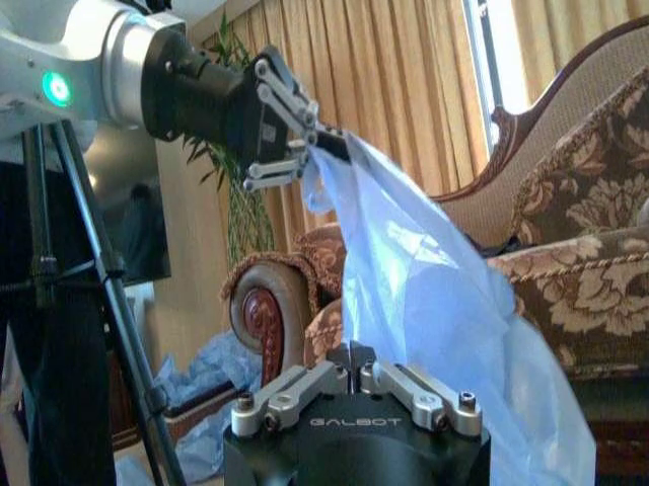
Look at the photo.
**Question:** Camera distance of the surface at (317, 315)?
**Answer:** 1.037 m

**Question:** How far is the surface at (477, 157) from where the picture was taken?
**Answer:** 2.257 m

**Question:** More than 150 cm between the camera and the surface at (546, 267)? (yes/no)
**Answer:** no

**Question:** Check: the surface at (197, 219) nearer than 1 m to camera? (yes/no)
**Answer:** no

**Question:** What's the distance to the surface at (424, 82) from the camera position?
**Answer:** 2.388 m

